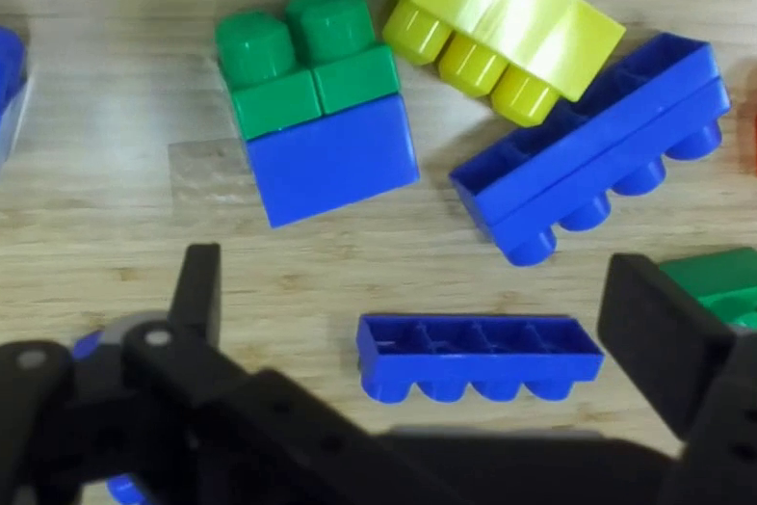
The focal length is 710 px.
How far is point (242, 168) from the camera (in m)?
0.336
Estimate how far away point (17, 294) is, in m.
0.339
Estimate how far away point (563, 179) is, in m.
0.331
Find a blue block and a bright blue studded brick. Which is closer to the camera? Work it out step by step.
Blue block: pixel (437, 352), depth ≈ 37.4 cm
Bright blue studded brick: pixel (532, 186), depth ≈ 33.1 cm
Compare the depths: 33.1 < 37.4
Closer to the camera: bright blue studded brick
